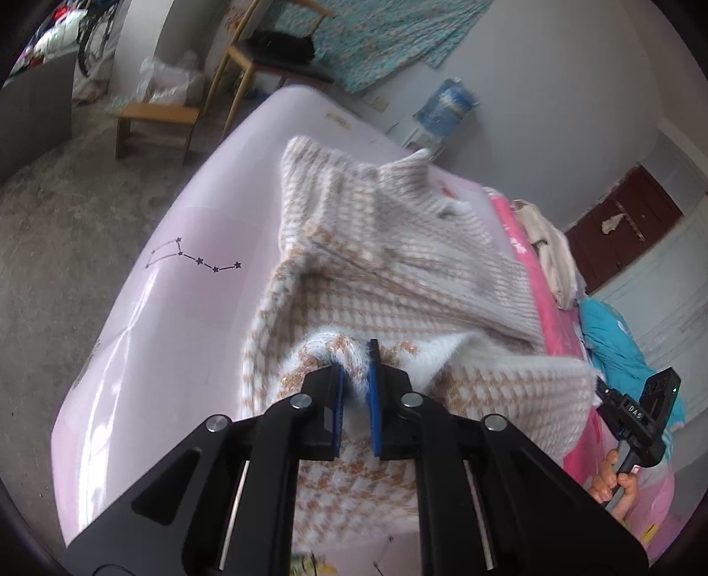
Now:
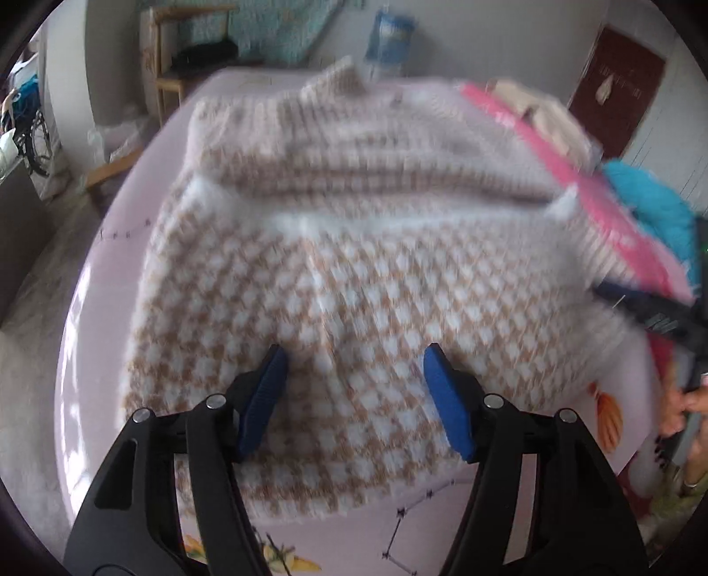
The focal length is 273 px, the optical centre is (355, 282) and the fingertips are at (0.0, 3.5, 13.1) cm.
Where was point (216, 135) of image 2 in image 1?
[318, 200]
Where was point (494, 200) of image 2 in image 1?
[493, 335]
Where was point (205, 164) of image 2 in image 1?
[315, 241]
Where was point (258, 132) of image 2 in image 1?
[357, 224]
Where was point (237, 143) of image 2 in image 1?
[342, 230]
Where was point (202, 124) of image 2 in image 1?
[299, 169]
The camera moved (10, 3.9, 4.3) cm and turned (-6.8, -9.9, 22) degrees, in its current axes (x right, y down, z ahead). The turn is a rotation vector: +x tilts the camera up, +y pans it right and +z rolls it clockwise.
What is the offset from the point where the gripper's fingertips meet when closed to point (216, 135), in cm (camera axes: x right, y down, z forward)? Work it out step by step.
Same point in image 1: (318, 200)
Lens distortion: too large to triangulate
Depth by eye ≈ 18.9 cm
Right of the camera ≈ -12.1 cm
Down from the camera ≈ -12.8 cm
Offset = (right, down, depth) - fingertips = (-12.1, -12.8, 18.9) - (0.0, 3.5, 13.1) = (-12.1, -16.3, 5.8) cm
Between the fingers? no
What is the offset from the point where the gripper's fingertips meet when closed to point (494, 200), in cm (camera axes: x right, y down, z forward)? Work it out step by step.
Same point in image 1: (493, 335)
Lens distortion: too large to triangulate
Depth by eye ≈ 23.6 cm
Right of the camera ≈ 13.7 cm
Down from the camera ≈ -8.1 cm
Offset = (right, down, depth) - fingertips = (13.7, -8.1, 23.6) - (0.0, 3.5, 13.1) = (13.7, -11.6, 10.5) cm
Between the fingers? no
